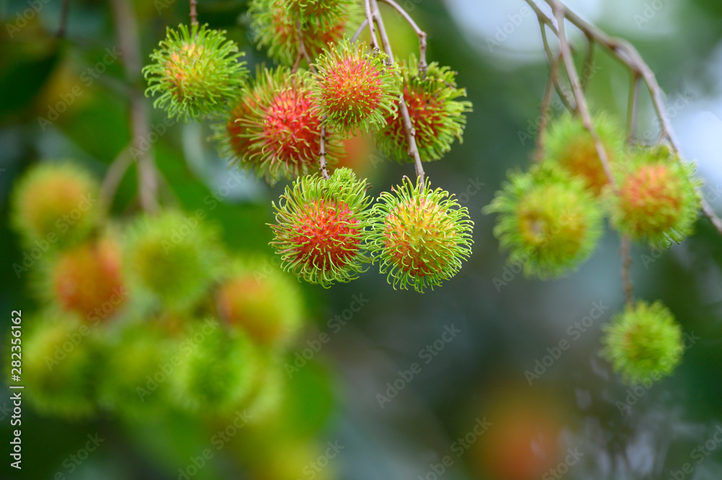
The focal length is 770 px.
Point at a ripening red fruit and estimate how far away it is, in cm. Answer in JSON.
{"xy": [90, 280], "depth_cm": 48.4}
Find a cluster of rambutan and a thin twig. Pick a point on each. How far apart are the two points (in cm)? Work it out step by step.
Cluster of rambutan: at (144, 309), depth ≈ 51.4 cm
Thin twig: at (627, 270), depth ≈ 41.8 cm
Gap in the image plane ≈ 28.9 cm
Depth gap = 51.4 - 41.8 = 9.6 cm
Straight-line distance = √(gap in the image plane² + depth gap²) = √(28.9² + 9.6²) = 30.5 cm
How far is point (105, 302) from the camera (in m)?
0.489
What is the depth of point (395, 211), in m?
0.312
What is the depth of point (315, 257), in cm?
31.2
